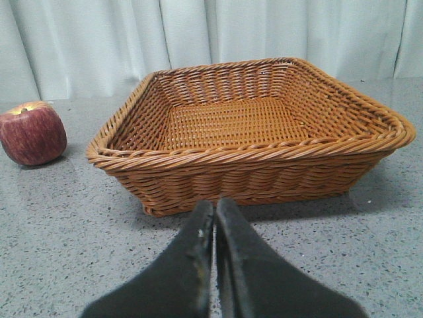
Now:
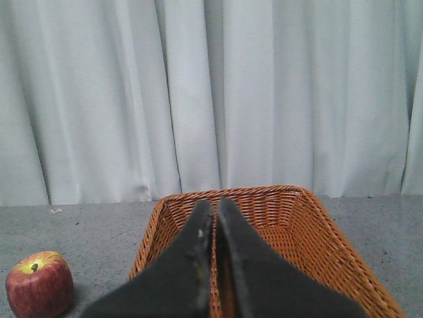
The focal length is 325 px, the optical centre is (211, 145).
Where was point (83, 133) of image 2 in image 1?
[67, 19]
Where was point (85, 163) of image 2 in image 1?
[73, 54]
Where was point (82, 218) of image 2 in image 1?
[74, 107]
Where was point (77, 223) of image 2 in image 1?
[69, 109]
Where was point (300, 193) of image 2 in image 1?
[292, 62]
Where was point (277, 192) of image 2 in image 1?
[269, 64]
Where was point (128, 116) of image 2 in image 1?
out of view
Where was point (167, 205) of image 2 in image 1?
[157, 78]
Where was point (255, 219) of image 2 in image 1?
[246, 92]
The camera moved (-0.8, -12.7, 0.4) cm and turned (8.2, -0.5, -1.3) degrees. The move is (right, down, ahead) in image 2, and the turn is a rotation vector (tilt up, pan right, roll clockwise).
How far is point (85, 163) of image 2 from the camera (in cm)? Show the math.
In image 1: (73, 54)
Lens distortion: small
Without the rotation = (73, 54) rotated by (-8.2, 0.5, 1.3) degrees = (82, 100)
Shift in y = 100 - 163 = -63 px
Pixels from centre = 100 - 145 = -45 px
Depth = (focal length * move down - pixels from centre * move ahead) / shift = (325 * (-12.7) - (-45) * 0.4) / (-63) = (-4127.5 - (-18)) / (-63) = -4109.5 / (-63) = 65.2 cm
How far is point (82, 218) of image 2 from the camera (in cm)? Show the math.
In image 1: (74, 107)
Lens distortion: small
Without the rotation = (74, 107) rotated by (-8.2, 0.5, 1.3) degrees = (79, 151)
Shift in y = 151 - 218 = -67 px
Pixels from centre = 151 - 145 = 6 px
Depth = (focal length * move down - pixels from centre * move ahead) / shift = (325 * (-12.7) - 6 * 0.4) / (-67) = (-4127.5 - 2.4) / (-67) = -4129.9 / (-67) = 61.6 cm
